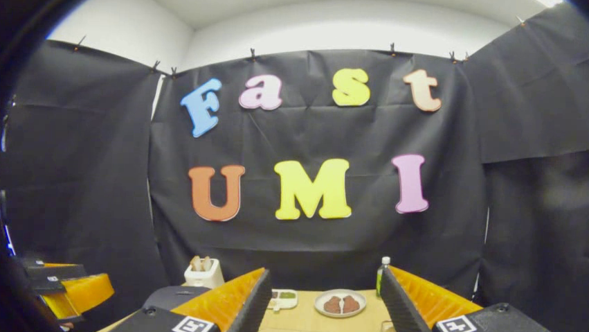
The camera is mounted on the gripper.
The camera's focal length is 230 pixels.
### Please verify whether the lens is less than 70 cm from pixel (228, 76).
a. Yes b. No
b. No

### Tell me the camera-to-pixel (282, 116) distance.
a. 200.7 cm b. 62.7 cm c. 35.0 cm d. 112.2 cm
d. 112.2 cm

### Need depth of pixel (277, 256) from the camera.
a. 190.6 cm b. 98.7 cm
b. 98.7 cm

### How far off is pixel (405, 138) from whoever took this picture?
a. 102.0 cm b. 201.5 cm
a. 102.0 cm

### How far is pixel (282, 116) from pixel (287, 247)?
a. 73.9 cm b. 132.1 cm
a. 73.9 cm

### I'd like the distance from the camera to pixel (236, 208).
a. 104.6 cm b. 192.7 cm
a. 104.6 cm

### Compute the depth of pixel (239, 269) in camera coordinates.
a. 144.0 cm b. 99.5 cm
b. 99.5 cm

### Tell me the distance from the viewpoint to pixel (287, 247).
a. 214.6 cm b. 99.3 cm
b. 99.3 cm

